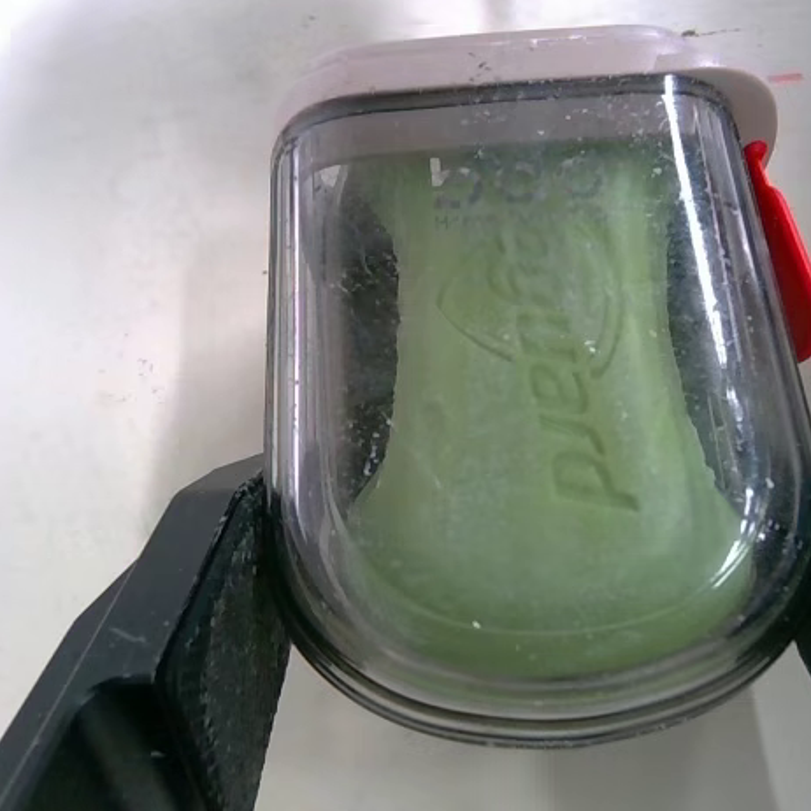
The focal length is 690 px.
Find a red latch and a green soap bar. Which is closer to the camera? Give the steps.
Red latch: pixel (801, 294), depth ~ 9.6 cm
Green soap bar: pixel (543, 529), depth ~ 7.5 cm
Compare the depths: 7.5 < 9.6
Closer to the camera: green soap bar
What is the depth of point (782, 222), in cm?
9.9
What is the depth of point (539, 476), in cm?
7.6
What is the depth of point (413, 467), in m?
0.078
